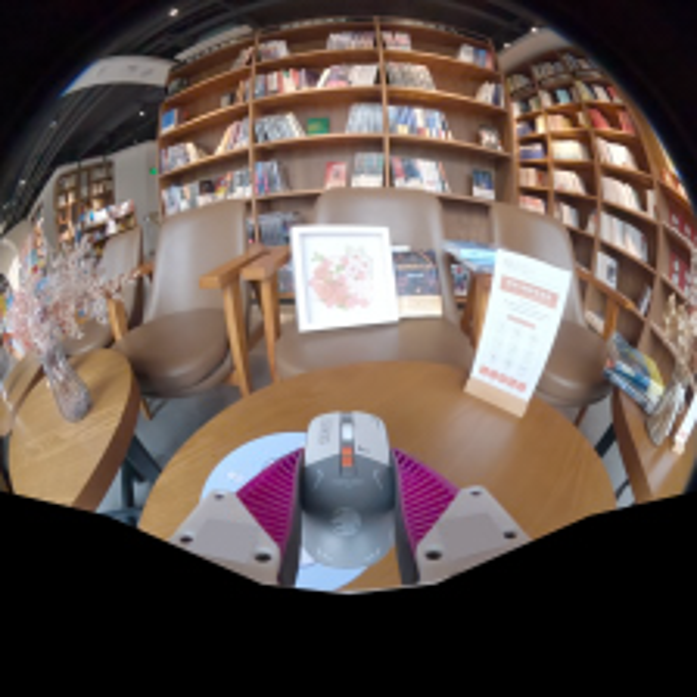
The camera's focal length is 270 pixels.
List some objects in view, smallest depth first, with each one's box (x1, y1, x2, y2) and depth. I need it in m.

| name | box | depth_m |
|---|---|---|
| white sign with stand | [464, 249, 573, 417] | 0.284 |
| brown leather chair | [492, 202, 610, 420] | 0.554 |
| book | [442, 240, 495, 274] | 0.594 |
| brown leather chair | [112, 199, 261, 398] | 0.740 |
| white framed floral picture | [289, 224, 398, 333] | 0.749 |
| book | [392, 249, 442, 317] | 0.806 |
| brown leather chair | [274, 190, 473, 377] | 0.836 |
| book | [305, 118, 330, 137] | 1.388 |
| book | [473, 168, 495, 199] | 1.432 |
| book | [324, 162, 348, 190] | 1.633 |

